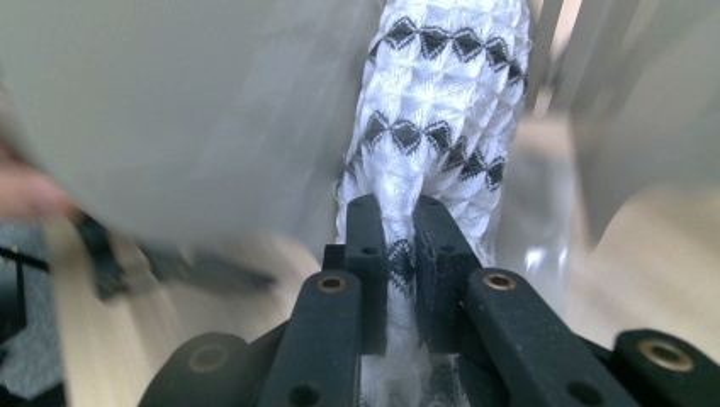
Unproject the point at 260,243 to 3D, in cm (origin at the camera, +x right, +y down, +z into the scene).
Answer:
(-5.5, 2.3, 20.7)

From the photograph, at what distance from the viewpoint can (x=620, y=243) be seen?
16.7cm

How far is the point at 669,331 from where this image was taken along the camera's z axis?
0.475ft

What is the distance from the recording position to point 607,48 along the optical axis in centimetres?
15.3

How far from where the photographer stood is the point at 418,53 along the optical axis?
0.116 m

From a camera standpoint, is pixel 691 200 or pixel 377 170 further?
pixel 691 200

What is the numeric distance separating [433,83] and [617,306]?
123mm

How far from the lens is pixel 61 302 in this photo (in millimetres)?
211

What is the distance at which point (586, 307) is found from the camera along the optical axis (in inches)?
6.13

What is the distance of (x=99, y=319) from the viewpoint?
19.9cm

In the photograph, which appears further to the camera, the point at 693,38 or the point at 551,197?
the point at 551,197

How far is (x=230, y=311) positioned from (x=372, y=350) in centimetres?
13.1

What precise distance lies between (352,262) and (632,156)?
0.606ft

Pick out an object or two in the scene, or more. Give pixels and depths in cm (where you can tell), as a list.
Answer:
- folded white cloth [442,102]: 11.3 cm
- white divider rack [153,102]

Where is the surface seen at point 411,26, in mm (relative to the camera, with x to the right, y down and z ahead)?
(17, -56, 116)

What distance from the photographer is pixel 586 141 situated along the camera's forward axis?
200 millimetres

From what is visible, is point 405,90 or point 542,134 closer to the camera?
point 405,90

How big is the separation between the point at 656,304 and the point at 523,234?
5.7cm
